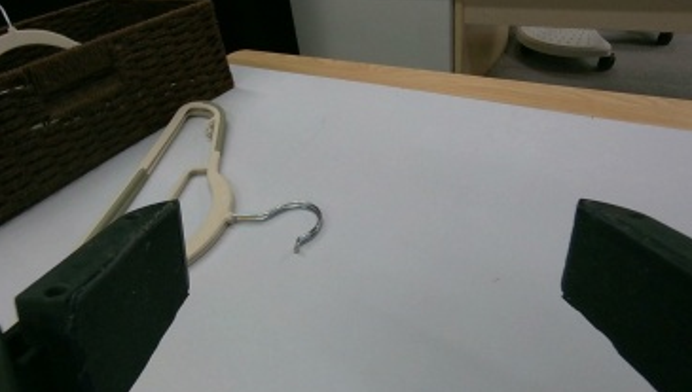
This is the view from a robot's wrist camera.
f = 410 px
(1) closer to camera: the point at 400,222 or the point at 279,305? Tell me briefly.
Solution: I'd say the point at 279,305.
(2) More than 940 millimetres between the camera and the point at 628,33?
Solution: Yes
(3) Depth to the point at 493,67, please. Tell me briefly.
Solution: Its depth is about 1849 millimetres.
